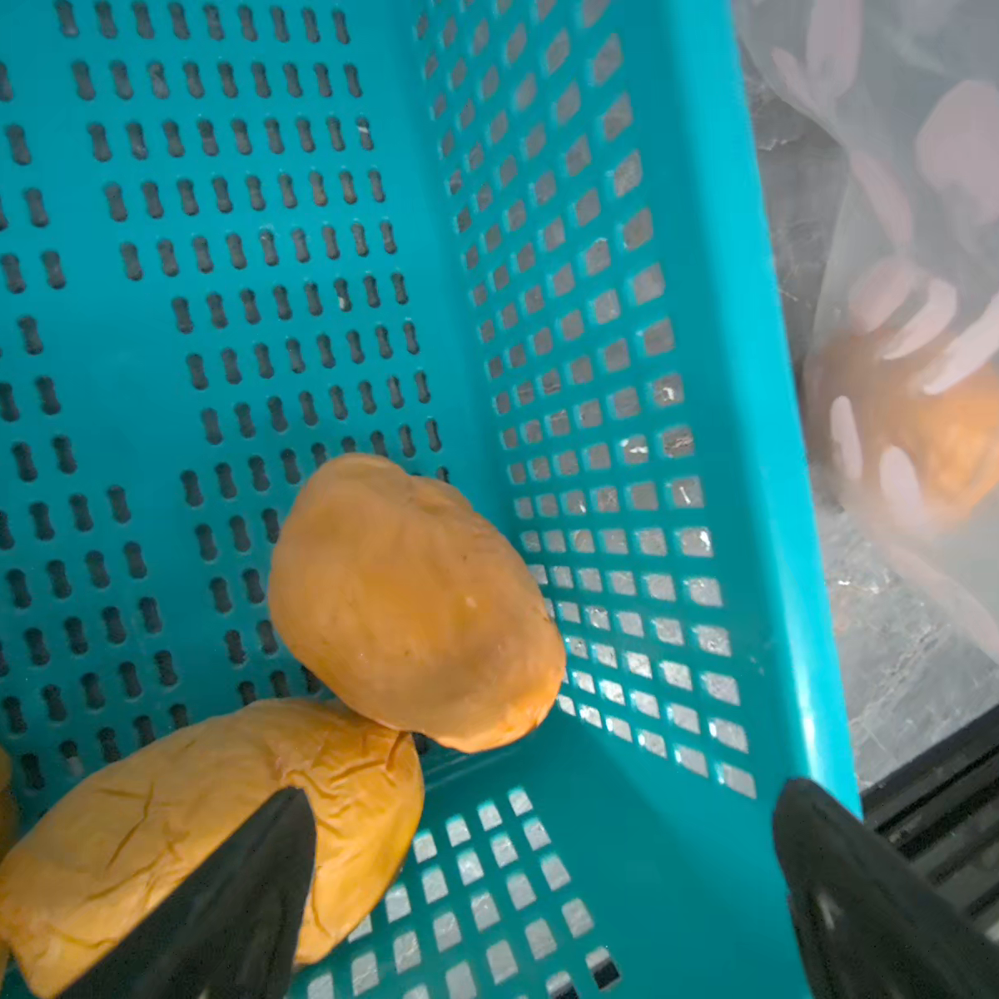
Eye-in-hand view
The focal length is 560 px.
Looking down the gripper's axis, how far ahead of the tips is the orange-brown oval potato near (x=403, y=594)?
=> Roughly 4.3 centimeters.
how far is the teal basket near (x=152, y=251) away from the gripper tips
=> Roughly 17.1 centimeters.
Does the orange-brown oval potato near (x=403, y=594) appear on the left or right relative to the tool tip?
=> Left.
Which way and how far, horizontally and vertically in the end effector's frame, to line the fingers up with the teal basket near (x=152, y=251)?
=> 10.9 centimeters left; 7.6 centimeters up.
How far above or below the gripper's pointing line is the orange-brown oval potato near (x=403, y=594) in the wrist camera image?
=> 1.3 centimeters up.
